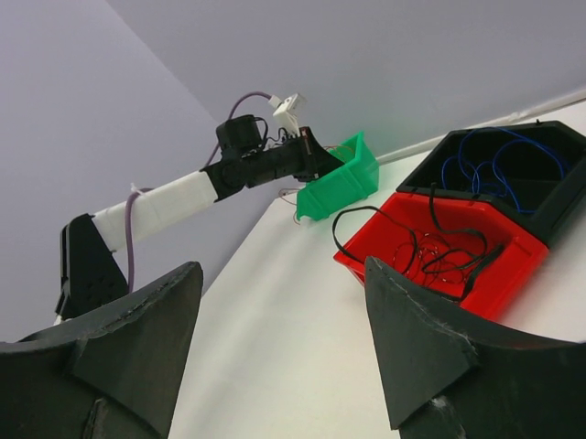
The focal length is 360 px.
> How far are the pincers' tips from the black bin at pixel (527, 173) in mm?
399 mm.
